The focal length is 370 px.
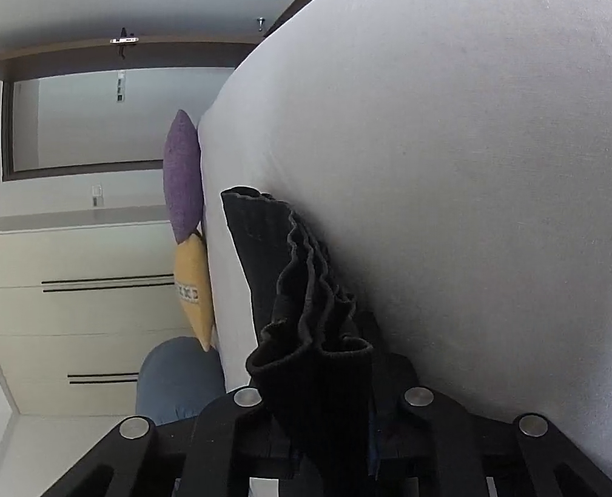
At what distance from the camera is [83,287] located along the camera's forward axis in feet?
6.884

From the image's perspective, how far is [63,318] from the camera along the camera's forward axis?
83.19 inches

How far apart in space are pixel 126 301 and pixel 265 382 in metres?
2.430

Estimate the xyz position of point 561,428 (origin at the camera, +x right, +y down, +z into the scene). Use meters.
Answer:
(0.058, 0.043, 0.065)

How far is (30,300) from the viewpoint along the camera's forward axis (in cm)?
199.9

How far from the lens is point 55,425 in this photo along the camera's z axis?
2247mm

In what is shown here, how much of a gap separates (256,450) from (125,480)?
0.098 feet

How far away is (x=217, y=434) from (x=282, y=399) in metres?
0.016

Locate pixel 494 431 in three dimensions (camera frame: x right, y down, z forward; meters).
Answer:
(0.041, 0.042, 0.070)

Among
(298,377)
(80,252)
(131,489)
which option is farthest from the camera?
(80,252)

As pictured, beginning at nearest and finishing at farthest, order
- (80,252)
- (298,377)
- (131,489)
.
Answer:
1. (131,489)
2. (298,377)
3. (80,252)

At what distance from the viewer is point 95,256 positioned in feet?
6.795

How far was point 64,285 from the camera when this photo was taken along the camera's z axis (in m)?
2.046

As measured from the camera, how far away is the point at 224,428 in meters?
0.073

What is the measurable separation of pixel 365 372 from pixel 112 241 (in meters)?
2.331

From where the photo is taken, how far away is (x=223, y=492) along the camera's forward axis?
0.054 meters

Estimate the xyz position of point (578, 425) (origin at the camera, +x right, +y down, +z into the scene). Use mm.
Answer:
(59, 40, 60)

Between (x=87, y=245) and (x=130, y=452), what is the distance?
2378 millimetres

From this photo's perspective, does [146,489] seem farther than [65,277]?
No

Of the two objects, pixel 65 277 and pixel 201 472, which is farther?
pixel 65 277

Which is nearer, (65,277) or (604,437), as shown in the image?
(604,437)

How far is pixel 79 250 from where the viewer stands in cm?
203.6

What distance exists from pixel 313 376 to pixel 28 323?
278.7cm
